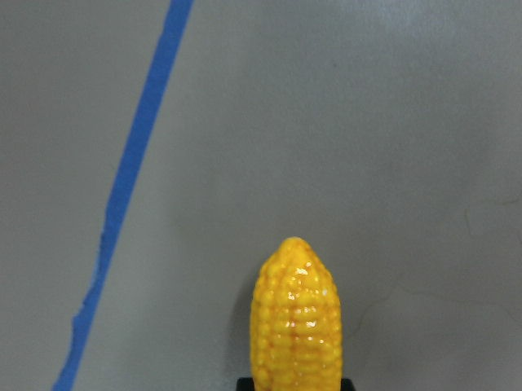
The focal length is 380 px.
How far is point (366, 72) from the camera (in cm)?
16.9
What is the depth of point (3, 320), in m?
0.19
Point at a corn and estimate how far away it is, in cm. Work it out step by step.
Pixel: (296, 333)
Endpoints: (250, 314), (340, 314)
Span in pixels = 340 - 250 = 90 px
Real span ~ 3.4 cm
Distance from the camera = focal length * real span / span in pixels = 380 * 3.4 / 90 = 14.4 cm
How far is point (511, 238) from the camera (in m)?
0.17
